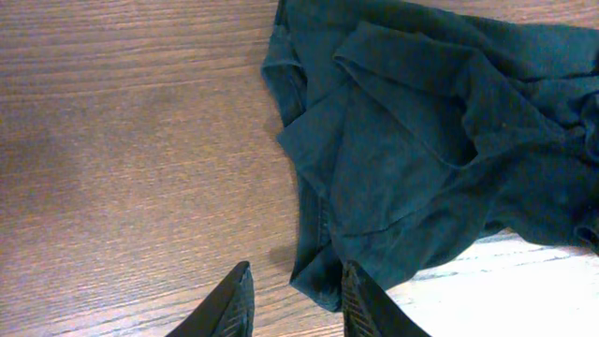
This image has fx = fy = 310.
Q1. How far are the tips of the gripper jaws from the garment at column 421, row 140, in centimetres? Digits only.
A1. 14.4

